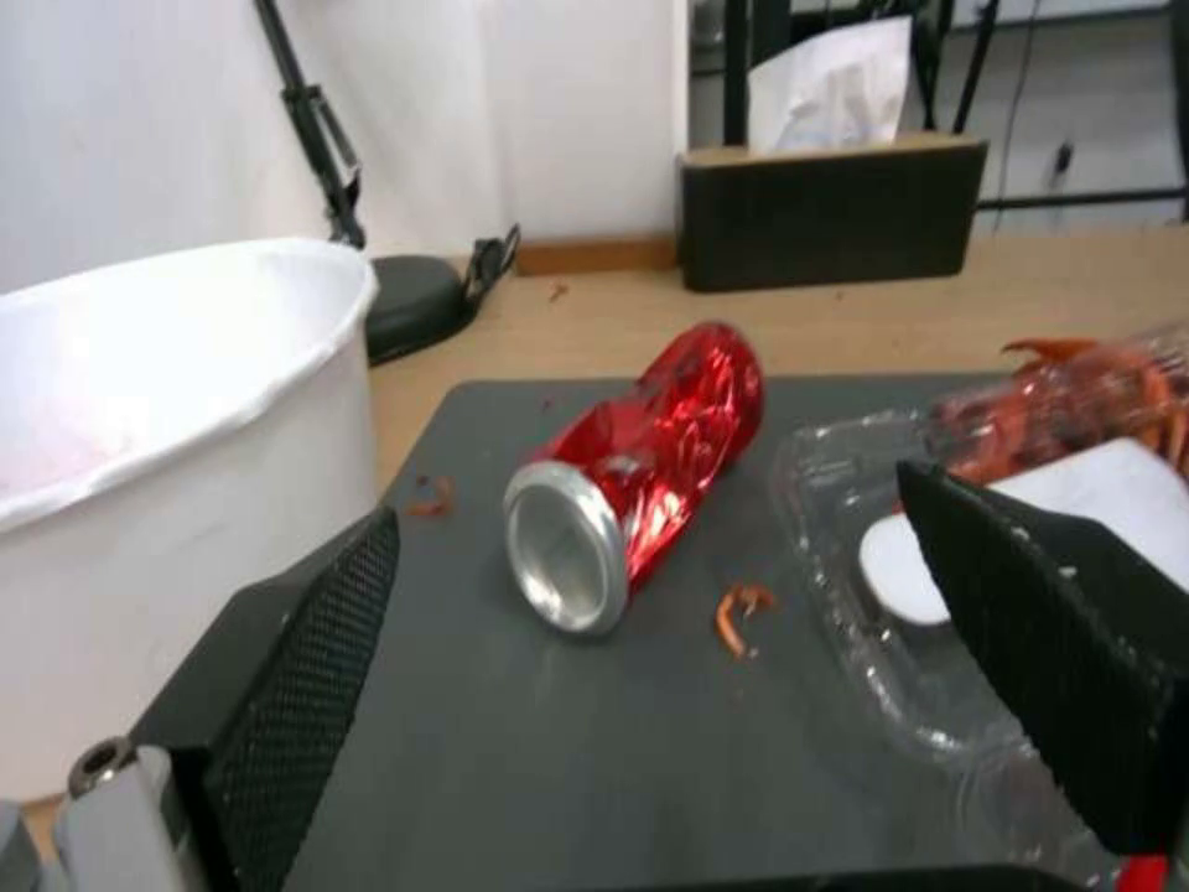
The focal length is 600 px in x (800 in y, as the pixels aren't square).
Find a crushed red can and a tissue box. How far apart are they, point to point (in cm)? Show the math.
Crushed red can: pixel (601, 503), depth ~ 24.6 cm
Tissue box: pixel (877, 212), depth ~ 50.4 cm
Difference across the image ~ 28.9 cm
Depth difference = 50.4 - 24.6 = 25.8 cm
Distance = sqrt(difference across the image**2 + depth difference**2) = sqrt(28.9**2 + 25.8**2) = 38.7 cm
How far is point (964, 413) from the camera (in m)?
0.32
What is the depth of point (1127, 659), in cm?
6.9
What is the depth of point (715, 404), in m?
0.31
